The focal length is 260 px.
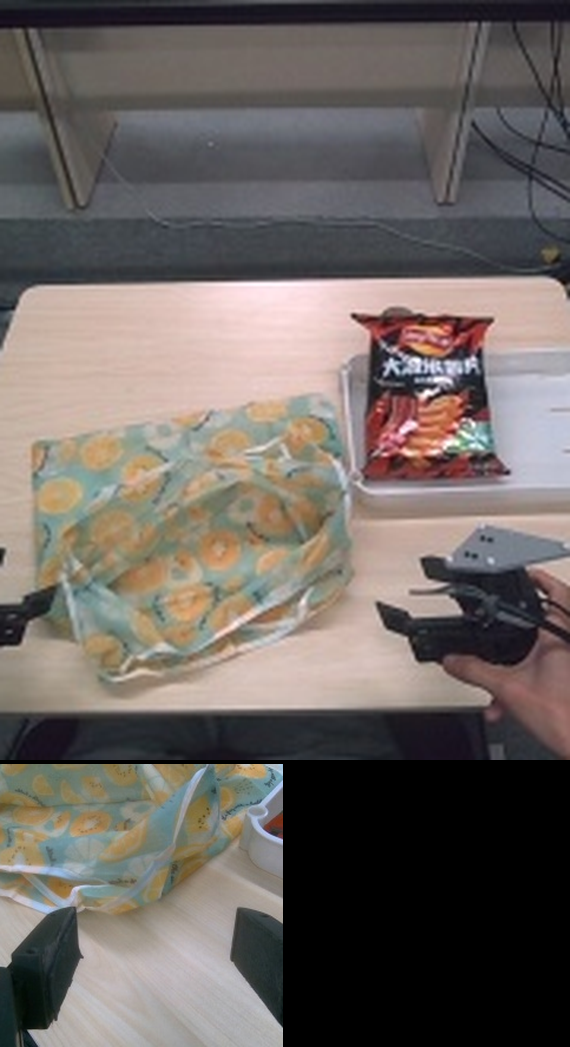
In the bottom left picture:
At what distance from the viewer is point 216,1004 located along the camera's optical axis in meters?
0.17

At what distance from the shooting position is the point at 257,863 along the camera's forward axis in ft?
0.73

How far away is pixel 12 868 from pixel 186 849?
0.543ft

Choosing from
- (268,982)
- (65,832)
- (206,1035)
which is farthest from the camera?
(65,832)

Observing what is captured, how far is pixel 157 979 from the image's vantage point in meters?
0.18

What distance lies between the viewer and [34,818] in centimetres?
29.6

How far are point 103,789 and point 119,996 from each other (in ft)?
0.73

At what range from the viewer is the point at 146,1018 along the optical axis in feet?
0.55

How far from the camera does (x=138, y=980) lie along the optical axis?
18.3 centimetres

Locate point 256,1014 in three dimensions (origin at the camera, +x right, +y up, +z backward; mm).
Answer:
(72, -68, -163)

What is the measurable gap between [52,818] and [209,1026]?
0.27 metres

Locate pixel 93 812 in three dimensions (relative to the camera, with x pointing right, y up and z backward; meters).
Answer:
(-0.055, 0.105, -0.289)

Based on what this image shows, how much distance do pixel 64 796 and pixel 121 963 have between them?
0.21 metres

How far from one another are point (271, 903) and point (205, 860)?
0.213 ft

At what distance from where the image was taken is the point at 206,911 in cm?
20.7

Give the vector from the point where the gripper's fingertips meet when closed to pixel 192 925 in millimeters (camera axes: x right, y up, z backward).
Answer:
(35, -9, -90)

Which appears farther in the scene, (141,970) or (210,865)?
(210,865)

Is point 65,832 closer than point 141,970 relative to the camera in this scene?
No

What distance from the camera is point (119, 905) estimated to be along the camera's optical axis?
0.630 ft

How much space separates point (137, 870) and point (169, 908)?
0.147 feet

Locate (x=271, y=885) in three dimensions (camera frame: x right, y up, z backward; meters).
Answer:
(0.106, 0.017, -0.213)

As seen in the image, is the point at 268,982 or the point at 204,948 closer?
the point at 268,982

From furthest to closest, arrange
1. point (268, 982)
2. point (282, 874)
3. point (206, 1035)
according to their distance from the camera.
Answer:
point (282, 874), point (206, 1035), point (268, 982)

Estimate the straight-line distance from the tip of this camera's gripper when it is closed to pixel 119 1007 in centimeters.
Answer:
9.0

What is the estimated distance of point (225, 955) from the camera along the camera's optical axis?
18.6 centimetres

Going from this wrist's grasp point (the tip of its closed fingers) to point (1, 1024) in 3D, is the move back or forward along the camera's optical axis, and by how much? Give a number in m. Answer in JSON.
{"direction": "back", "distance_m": 0.064}

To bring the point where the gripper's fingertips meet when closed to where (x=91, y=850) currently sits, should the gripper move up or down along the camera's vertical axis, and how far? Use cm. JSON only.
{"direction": "up", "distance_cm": 5.9}
